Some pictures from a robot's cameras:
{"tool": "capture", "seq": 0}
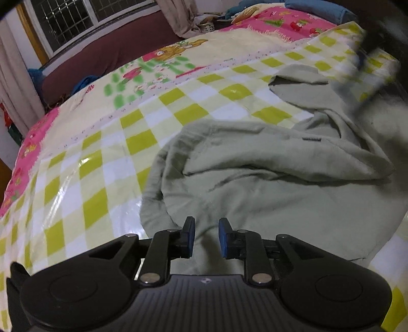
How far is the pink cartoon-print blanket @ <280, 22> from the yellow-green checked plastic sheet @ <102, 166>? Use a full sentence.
As the crow flies, the pink cartoon-print blanket @ <280, 22> to the yellow-green checked plastic sheet @ <102, 166> is 927 mm.
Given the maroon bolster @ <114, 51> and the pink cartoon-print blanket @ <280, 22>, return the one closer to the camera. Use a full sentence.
The nearer to the camera, of the maroon bolster @ <114, 51> and the pink cartoon-print blanket @ <280, 22>, is the pink cartoon-print blanket.
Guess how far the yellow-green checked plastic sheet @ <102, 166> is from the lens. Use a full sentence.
Seen from the camera, the yellow-green checked plastic sheet @ <102, 166> lies at a depth of 304 mm.
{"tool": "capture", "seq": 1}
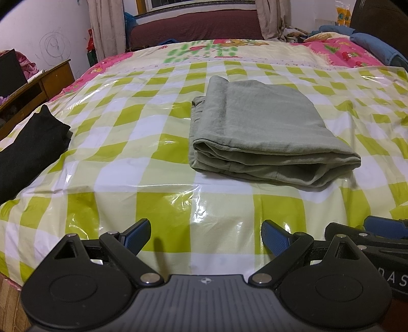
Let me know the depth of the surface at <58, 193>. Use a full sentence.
From the viewpoint of this photo, the surface at <58, 193> is 202 mm away.
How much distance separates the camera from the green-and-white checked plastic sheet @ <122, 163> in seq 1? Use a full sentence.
The z-distance from the camera to the green-and-white checked plastic sheet @ <122, 163> in seq 1 is 211 mm.
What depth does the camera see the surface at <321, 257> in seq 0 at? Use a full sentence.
Measured from the camera, the surface at <321, 257> in seq 0 is 66 mm away.
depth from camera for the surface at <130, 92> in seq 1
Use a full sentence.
The surface at <130, 92> in seq 1 appears at a camera distance of 412 mm.
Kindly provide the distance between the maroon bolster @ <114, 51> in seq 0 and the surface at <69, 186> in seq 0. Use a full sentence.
As the crow flies, the maroon bolster @ <114, 51> in seq 0 to the surface at <69, 186> in seq 0 is 1775 mm.
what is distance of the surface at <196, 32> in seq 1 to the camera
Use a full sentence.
The distance from the camera to the surface at <196, 32> in seq 1 is 1631 mm.
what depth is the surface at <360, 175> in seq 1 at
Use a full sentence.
The photo places the surface at <360, 175> in seq 1 at a depth of 186 mm.
